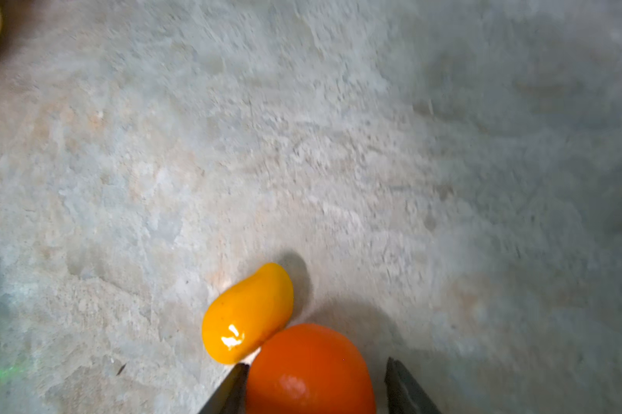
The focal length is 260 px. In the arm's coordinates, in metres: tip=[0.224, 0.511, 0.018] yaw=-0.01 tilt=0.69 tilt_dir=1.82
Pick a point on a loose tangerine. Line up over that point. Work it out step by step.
Loose tangerine: at (306, 396)
Going straight down, the gripper lands at: (312, 377)
Gap right in the image ≈ 0.003 m
Gap up in the image ≈ 0.002 m
Image right, in the arm's axes = (cos(yaw), sin(yaw)) = (cos(-0.01), sin(-0.01)) = (1.000, -0.010)
Image up, in the arm's axes = (-sin(yaw), cos(yaw)) = (0.010, 1.000)
Move = gap right · image right + gap up · image up = 0.003 · (1.000, -0.010) + 0.002 · (0.010, 1.000) = (0.003, 0.002) m
Target = tip + move = (0.224, 0.511) + (0.003, 0.002) = (0.227, 0.513) m
Distance to move = √(0.003² + 0.002²) = 0.004 m
Lined up before the move (within 0.02 m)? 0.004 < 0.02, so yes
